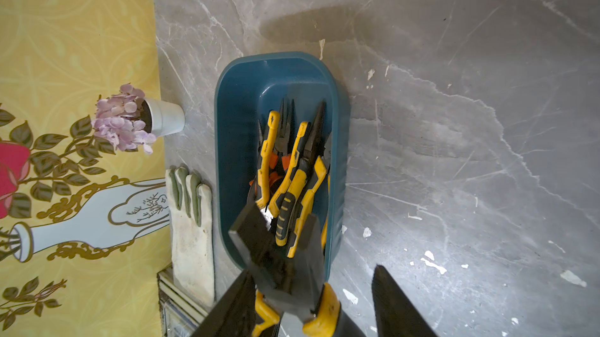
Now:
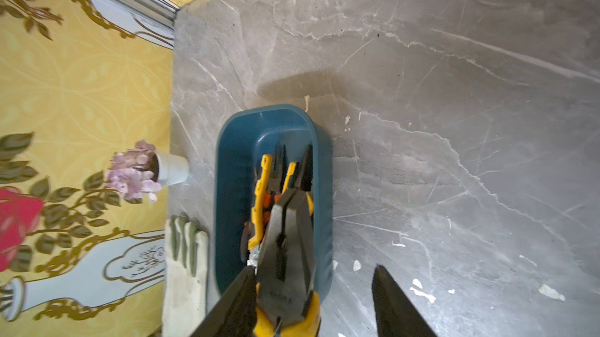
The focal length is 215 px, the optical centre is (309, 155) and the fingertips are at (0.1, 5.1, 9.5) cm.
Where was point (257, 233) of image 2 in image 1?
[264, 196]
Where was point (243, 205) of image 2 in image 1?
[247, 163]
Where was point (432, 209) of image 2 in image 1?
[459, 185]
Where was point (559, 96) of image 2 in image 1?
out of view
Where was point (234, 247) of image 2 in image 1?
[239, 204]
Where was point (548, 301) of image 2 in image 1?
[567, 285]
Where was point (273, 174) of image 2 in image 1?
[280, 133]
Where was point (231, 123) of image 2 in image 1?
[231, 71]
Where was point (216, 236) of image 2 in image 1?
[220, 192]
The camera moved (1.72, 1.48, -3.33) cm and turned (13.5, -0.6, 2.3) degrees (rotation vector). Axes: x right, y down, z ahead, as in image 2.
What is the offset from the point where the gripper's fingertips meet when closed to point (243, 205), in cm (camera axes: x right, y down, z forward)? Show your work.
In image 1: (247, 163)
Lens distortion: small, but non-square pixels can throw off triangulation
Depth ~ 33.0 cm
Right of the camera ~ -10.2 cm
Down from the camera ~ 7.2 cm
From the fingertips = (right, down, depth) - fingertips = (-10.2, 7.2, 33.0) - (0.1, 5.1, 9.5) = (-10.3, 2.1, 23.5) cm
Would the fingertips close on that exact spot? no
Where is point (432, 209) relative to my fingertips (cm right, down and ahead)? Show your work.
In image 1: (459, 185)
Lens distortion: small
Without the rotation = (459, 185) rotated by (-13.5, 0.6, -2.3) degrees = (474, 233)
Shift in x = 474 - 432 = 42 px
Pixels from centre = 474 - 309 = 165 px
Depth = (focal length * move right - pixels from centre * move ahead) / shift = (215 * 1.72 - 165 * (-3.33)) / 42 = (369.8 - (-549.45)) / 42 = 919.25 / 42 = 21.9 cm
Right of the camera ~ 12.6 cm
Down from the camera ~ 5.1 cm
From the fingertips = (right, down, depth) - fingertips = (12.6, 5.1, 21.9) - (0.1, 5.1, 9.5) = (12.5, 0.0, 12.4) cm
Would the fingertips close on that exact spot? no
